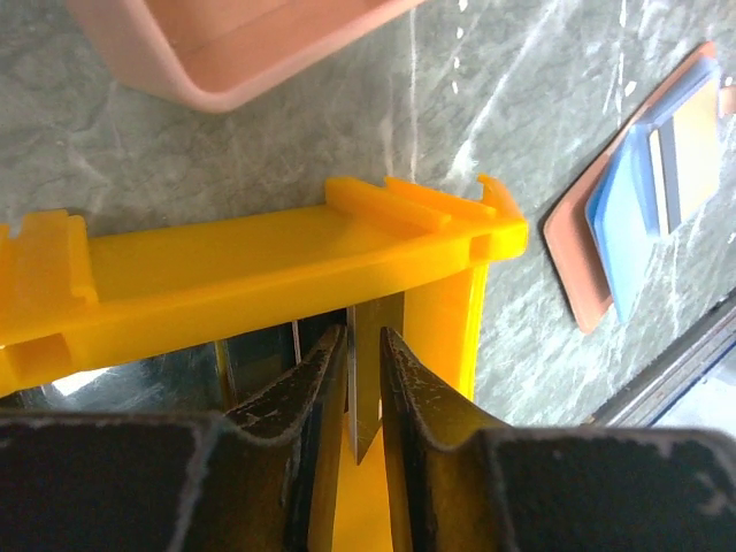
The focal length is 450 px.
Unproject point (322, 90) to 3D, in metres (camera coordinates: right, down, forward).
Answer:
(-0.015, -0.064, 0.153)

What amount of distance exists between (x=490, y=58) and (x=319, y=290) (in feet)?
0.470

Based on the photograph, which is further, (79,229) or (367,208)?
(367,208)

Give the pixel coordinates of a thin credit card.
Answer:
(366, 385)

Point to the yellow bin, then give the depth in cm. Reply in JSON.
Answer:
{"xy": [289, 259], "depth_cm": 10.7}

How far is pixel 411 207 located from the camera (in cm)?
12.5

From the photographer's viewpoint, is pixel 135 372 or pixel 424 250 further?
pixel 135 372

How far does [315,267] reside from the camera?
0.098 meters

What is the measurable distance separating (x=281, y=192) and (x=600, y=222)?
16.4 centimetres

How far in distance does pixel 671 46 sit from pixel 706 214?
161mm

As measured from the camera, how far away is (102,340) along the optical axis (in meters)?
0.075

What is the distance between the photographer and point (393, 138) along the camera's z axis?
17.5cm

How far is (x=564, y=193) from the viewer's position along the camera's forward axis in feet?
0.802

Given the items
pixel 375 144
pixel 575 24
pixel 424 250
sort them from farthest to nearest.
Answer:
pixel 575 24, pixel 375 144, pixel 424 250

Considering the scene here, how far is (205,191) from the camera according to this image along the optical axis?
0.145 metres

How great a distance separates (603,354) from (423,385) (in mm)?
303

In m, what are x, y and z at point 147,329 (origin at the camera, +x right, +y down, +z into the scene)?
(-0.038, 0.009, 0.078)

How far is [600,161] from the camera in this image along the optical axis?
24.5 centimetres

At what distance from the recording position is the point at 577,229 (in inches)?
9.85
